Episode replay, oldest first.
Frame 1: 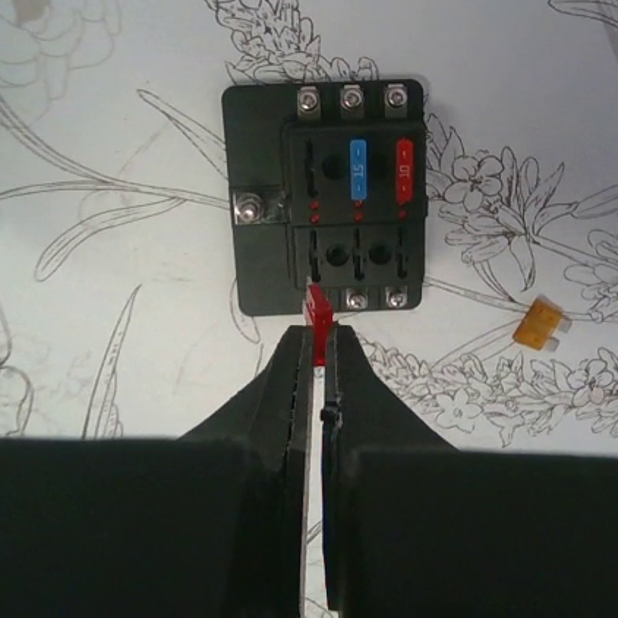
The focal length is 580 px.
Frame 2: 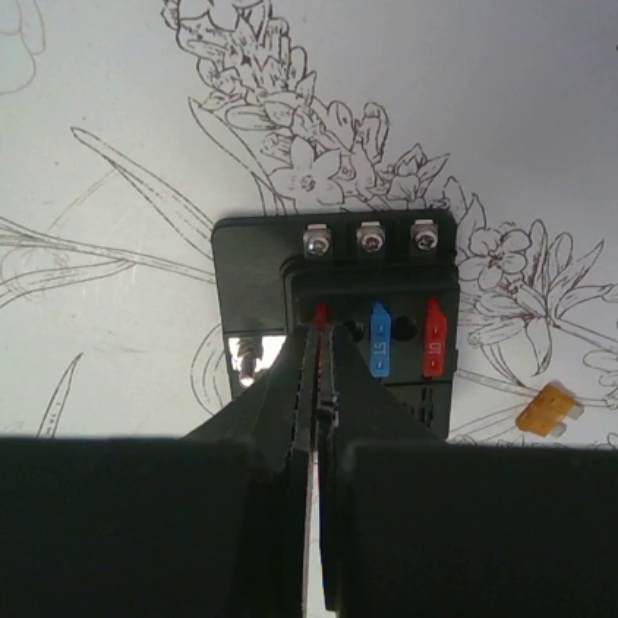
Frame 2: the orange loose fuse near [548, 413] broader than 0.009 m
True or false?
True.

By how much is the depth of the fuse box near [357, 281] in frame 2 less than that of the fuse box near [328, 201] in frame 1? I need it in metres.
0.03 m.

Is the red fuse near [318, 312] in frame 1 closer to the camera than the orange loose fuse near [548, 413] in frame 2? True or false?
True.

